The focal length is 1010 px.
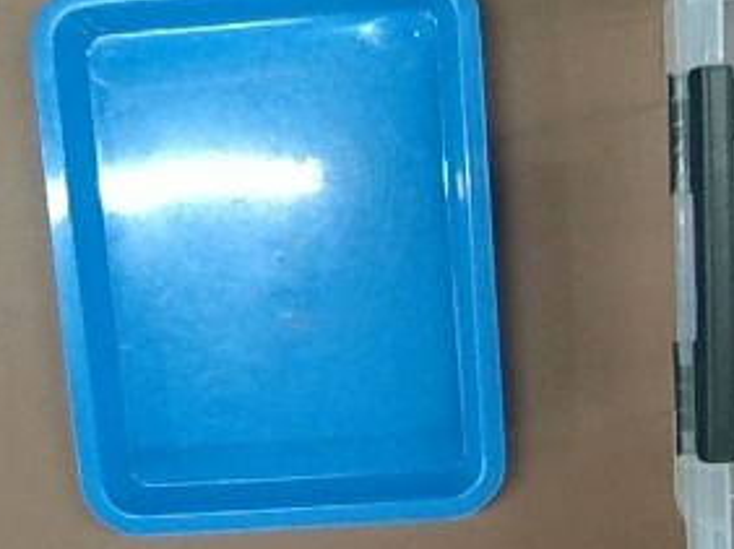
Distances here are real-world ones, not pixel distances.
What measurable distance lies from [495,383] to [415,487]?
0.08 m

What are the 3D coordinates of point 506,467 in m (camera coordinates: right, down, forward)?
(0.086, 0.119, 0.610)

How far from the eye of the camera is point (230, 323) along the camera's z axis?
0.64 m

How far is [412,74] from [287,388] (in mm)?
209

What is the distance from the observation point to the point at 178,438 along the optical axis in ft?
2.12

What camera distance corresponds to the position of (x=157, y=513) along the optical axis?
62.5cm

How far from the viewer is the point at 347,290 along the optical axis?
63.5cm

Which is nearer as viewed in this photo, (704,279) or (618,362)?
(704,279)

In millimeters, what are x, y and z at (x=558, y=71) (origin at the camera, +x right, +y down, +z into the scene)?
(116, -121, 619)

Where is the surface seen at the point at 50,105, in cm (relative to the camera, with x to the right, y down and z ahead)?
(-18.5, -9.8, 61.6)

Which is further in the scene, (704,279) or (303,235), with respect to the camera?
(303,235)

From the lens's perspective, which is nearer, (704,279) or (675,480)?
(704,279)

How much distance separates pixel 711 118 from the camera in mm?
444

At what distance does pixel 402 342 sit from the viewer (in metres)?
0.63

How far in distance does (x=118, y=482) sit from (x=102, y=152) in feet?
0.67

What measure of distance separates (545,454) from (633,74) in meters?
0.24

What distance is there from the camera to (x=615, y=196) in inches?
24.38

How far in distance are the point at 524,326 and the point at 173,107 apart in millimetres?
254

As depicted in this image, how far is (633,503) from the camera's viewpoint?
2.052 feet

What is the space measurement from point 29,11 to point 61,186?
0.11m

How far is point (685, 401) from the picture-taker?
462mm
